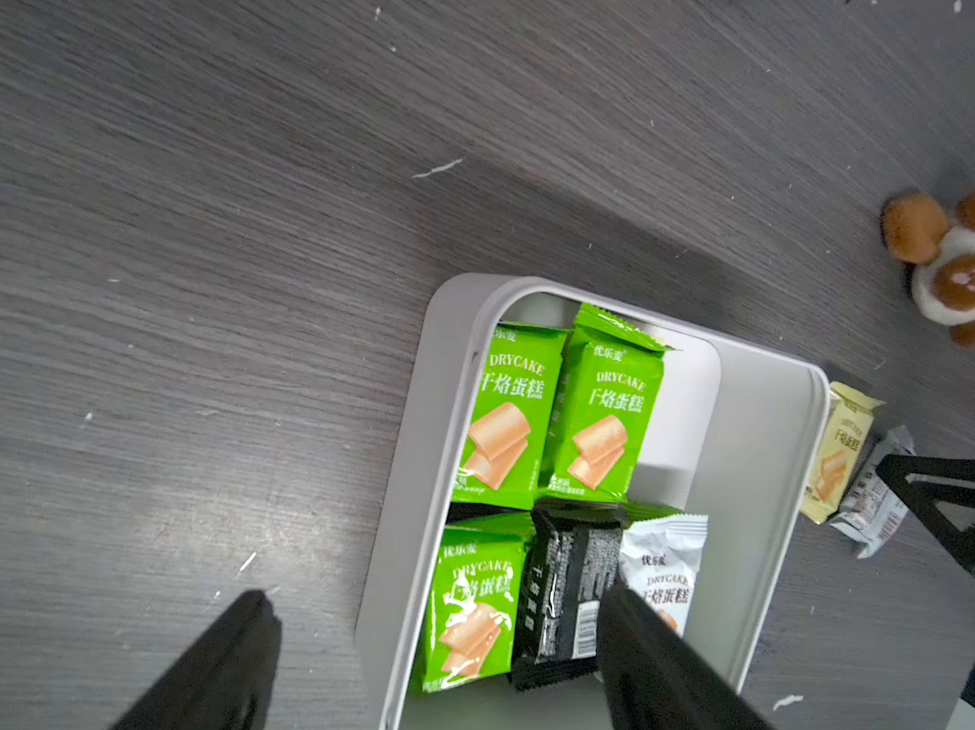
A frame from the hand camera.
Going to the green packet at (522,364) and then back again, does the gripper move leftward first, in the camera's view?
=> No.
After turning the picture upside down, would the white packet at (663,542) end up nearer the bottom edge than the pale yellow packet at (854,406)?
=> No.
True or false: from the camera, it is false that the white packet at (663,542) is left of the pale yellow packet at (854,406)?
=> False.
